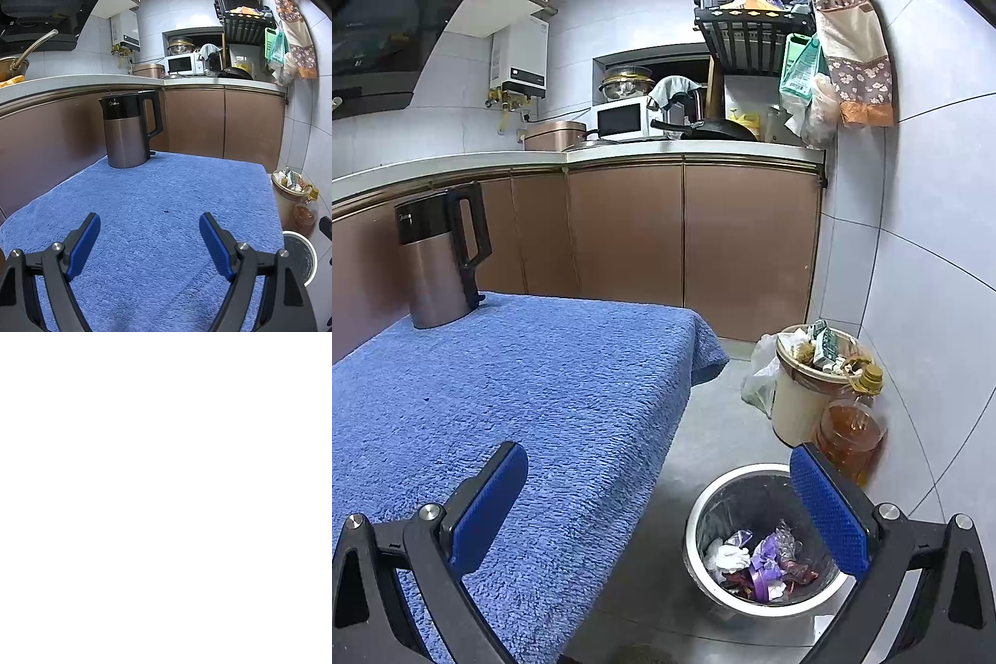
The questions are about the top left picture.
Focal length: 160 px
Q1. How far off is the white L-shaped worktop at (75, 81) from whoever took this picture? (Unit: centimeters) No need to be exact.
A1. Depth: 42 centimeters.

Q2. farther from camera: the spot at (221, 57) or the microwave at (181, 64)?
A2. The microwave at (181, 64) is deeper.

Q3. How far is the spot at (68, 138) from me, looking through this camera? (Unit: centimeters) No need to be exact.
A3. Roughly 44 centimeters.

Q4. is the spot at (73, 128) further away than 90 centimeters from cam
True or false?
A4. False.

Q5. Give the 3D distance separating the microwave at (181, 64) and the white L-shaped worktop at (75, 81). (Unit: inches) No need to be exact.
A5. Roughly 53 inches.

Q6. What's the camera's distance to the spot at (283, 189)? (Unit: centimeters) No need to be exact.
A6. The spot at (283, 189) sits about 65 centimeters away.

